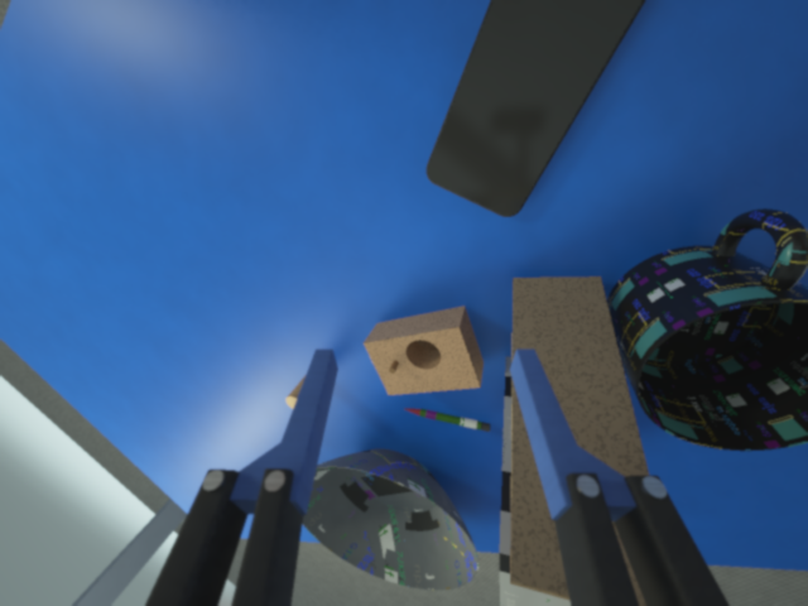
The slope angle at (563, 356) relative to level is 70 degrees.
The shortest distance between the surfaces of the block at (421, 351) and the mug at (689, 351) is 99 mm.
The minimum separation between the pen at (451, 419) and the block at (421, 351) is 47 mm.
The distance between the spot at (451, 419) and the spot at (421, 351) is 92 mm.
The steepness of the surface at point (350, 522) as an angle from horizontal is 49 degrees.
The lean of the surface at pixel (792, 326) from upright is 1 degree.
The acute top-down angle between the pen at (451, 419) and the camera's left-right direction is 1 degree.
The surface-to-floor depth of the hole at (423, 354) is 28 mm.
